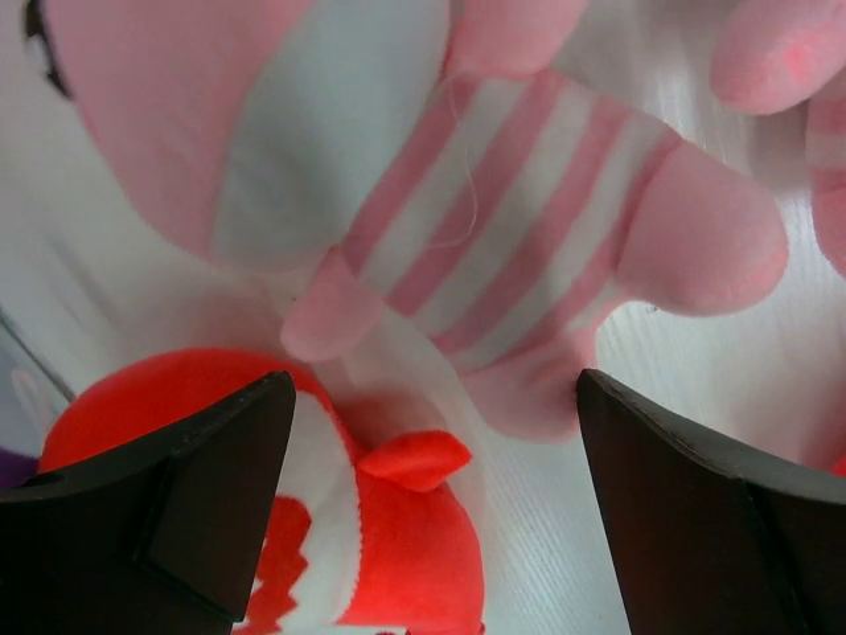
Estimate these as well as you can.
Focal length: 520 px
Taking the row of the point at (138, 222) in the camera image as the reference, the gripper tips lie below it.
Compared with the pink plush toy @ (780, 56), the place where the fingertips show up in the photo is lower.
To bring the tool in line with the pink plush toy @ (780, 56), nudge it right.
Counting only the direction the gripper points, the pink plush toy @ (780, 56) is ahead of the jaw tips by 2.9 cm.
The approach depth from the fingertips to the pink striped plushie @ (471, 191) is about 2.1 cm.
